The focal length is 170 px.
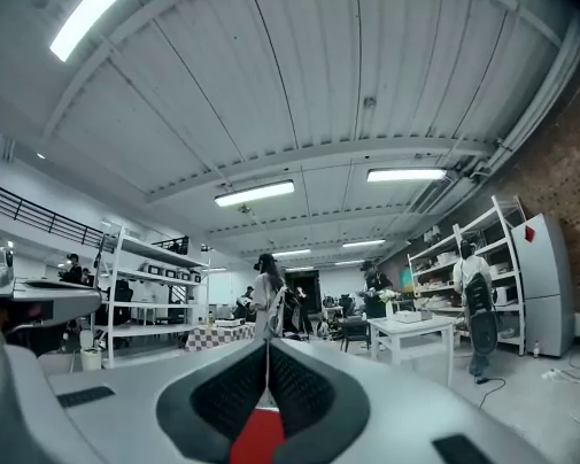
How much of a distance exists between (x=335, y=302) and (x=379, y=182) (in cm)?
383.9

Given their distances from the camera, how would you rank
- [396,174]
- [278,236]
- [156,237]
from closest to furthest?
1. [396,174]
2. [278,236]
3. [156,237]

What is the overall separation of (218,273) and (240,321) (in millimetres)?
3954

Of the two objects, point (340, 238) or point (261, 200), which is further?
point (340, 238)

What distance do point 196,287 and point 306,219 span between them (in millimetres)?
2930

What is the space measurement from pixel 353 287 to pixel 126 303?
5.429 meters

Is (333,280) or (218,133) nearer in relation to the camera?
(218,133)

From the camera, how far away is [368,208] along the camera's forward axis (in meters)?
3.964

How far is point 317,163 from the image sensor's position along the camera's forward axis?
257.5 centimetres

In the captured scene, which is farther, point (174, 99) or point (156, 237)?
point (156, 237)

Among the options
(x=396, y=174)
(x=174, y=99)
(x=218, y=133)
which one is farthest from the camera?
(x=396, y=174)

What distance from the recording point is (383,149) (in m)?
2.074

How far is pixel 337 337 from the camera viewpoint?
13.781ft

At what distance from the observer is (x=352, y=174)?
283.4 centimetres

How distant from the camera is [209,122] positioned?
1.700 metres

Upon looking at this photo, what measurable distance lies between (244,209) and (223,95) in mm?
1714

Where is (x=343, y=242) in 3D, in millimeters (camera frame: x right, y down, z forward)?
(1527, 293, 4875)

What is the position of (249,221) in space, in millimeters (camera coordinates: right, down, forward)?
(-951, -269, 4067)

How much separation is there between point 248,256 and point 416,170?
14.553ft

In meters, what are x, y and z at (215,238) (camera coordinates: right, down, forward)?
(-1.938, 0.144, 4.256)

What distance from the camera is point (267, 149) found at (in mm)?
2231

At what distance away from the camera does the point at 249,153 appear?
223.3cm

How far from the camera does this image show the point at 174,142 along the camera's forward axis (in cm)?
180.5
